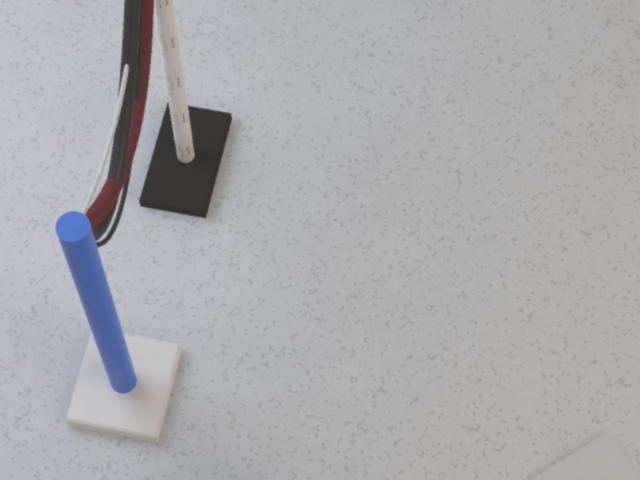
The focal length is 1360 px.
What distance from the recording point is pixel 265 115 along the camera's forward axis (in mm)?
1261

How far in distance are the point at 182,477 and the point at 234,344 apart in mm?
123

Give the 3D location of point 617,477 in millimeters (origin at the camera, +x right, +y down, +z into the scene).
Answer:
(242, 193, 1110)

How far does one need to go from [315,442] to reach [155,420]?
13.2 cm

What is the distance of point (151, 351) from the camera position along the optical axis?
3.742 feet

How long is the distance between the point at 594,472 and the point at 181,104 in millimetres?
455

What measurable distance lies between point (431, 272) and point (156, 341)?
24.6cm

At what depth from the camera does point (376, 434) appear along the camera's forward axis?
3.698 feet

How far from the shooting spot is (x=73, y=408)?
3.666ft

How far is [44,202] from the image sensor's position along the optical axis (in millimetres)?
1218

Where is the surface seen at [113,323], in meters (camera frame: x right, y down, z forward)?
(-0.152, 0.061, 1.001)

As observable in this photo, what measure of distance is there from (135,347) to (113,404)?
2.07 inches

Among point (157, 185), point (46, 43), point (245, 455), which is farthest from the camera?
point (46, 43)

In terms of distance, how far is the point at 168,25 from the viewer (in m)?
1.032

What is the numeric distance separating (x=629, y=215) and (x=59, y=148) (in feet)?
1.702

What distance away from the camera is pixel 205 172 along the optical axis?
121.7 centimetres

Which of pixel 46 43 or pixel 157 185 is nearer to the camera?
pixel 157 185

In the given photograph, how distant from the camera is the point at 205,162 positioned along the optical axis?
1221mm

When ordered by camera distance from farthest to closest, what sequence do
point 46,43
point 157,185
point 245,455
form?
point 46,43 > point 157,185 > point 245,455

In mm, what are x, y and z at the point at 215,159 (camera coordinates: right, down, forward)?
(-94, -72, 1223)

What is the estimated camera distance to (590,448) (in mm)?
1120

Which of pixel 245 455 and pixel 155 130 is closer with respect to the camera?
pixel 245 455
